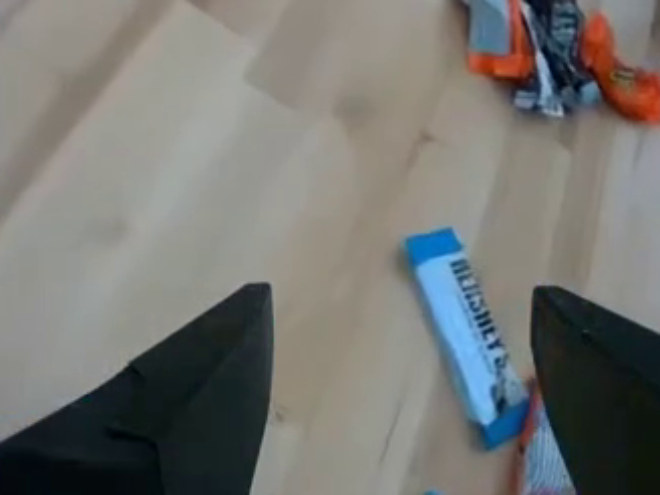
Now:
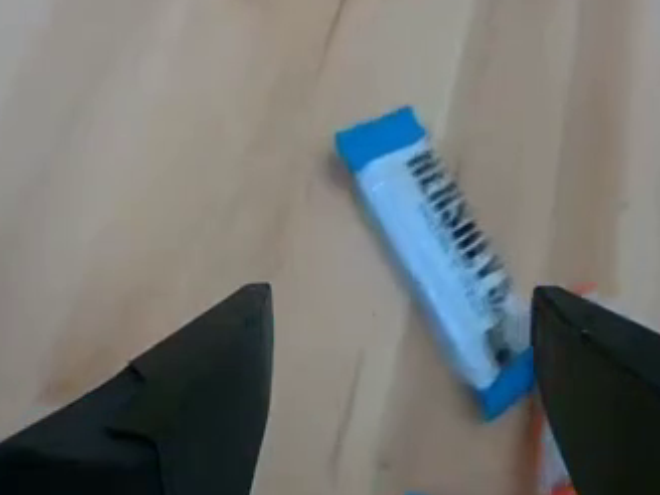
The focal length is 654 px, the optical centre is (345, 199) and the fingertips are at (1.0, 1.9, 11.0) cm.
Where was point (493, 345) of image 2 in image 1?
[496, 396]
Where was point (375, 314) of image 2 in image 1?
[416, 369]
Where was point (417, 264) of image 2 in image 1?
[450, 333]
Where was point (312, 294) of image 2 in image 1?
[376, 351]
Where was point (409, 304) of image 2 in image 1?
[440, 363]
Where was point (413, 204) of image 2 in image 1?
[452, 291]
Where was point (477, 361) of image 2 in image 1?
[484, 404]
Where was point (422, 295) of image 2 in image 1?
[451, 355]
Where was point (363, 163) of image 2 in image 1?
[421, 260]
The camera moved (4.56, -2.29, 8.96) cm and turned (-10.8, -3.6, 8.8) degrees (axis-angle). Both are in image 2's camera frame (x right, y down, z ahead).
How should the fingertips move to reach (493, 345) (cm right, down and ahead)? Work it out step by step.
Same point in image 1: (496, 396)
Lens distortion: small
Without the rotation = (496, 396) rotated by (10.8, 3.6, -8.8) degrees = (553, 242)
Parallax in y = 242 - 345 = -103 px
Pixels from centre = 242 - 199 = 43 px
Depth = (focal length * move down - pixels from centre * move ahead) / parallax = (654 * (-2.29) - 43 * 8.96) / (-103) = (-1497.66 - 385.28) / (-103) = -1882.94 / (-103) = 18.3 cm
Right of the camera = (x - centre x) * depth / focal length = (493 - 345) * 18.3 / 654 = 4.1 cm
Down from the camera = (y - centre y) * depth / focal length = (345 - 199) * 18.3 / 654 = 4.1 cm
Offset = (right, down, depth) - fingertips = (4.1, 4.1, 18.3) - (1.0, 1.9, 11.0) = (3.1, 2.2, 7.3) cm
Is that point where the fingertips would close? no
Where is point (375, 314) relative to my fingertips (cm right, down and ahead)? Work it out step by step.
Same point in image 1: (416, 369)
Lens distortion: small
Without the rotation = (416, 369) rotated by (10.8, 3.6, -8.8) degrees = (471, 228)
Parallax in x = 471 - 375 = 96 px
Pixels from centre = 471 - 345 = 126 px
Depth = (focal length * move right - pixels from centre * move ahead) / parallax = (654 * 4.56 - 126 * 8.96) / 96 = (2982.24 - 1128.96) / 96 = 1853.28 / 96 = 19.3 cm
Right of the camera = (x - centre x) * depth / focal length = (375 - 345) * 19.3 / 654 = 0.9 cm
Down from the camera = (y - centre y) * depth / focal length = (314 - 199) * 19.3 / 654 = 3.4 cm
Offset = (right, down, depth) - fingertips = (0.9, 3.4, 19.3) - (1.0, 1.9, 11.0) = (-0.1, 1.5, 8.3) cm
Is that point where the fingertips would close? no
